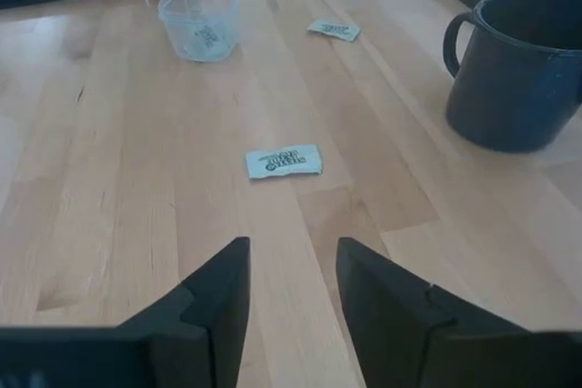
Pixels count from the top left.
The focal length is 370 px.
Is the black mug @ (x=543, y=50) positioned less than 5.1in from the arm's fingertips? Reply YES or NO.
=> NO
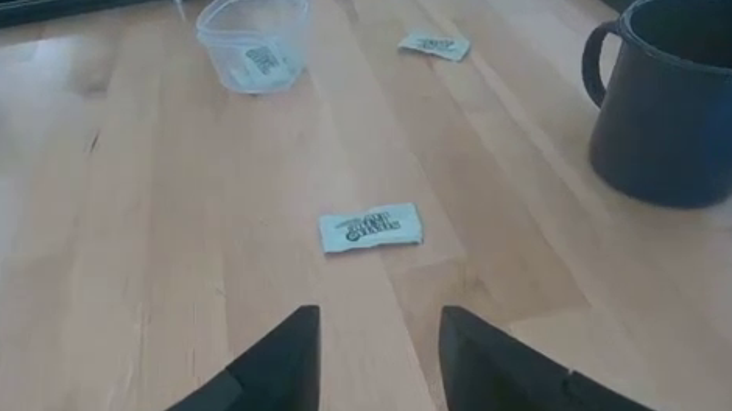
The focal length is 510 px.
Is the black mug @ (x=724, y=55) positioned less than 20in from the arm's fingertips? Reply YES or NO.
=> YES
